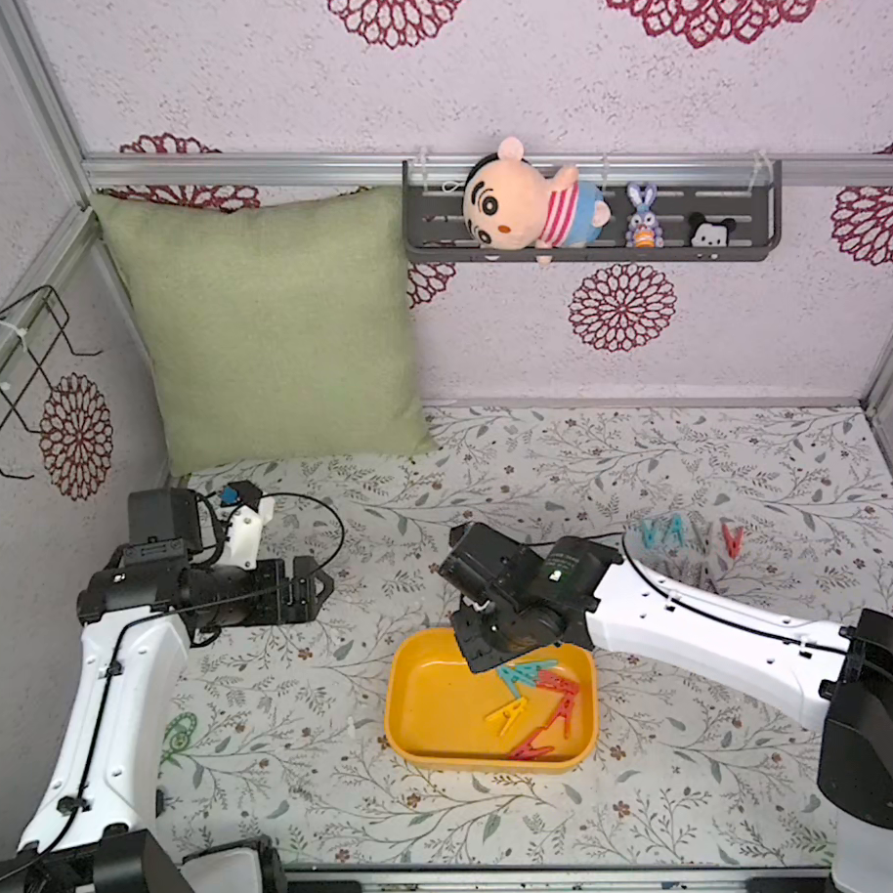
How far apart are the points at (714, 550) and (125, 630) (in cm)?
78.8
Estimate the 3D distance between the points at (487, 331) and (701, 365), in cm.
37.4
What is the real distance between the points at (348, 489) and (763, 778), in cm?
69.6
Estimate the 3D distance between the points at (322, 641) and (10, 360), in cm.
48.9
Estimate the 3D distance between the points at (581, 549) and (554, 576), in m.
0.034
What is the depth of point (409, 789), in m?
0.843
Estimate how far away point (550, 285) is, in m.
1.121
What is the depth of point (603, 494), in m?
1.125
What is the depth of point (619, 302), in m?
1.152
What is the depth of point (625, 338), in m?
1.206
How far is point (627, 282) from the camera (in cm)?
112.1
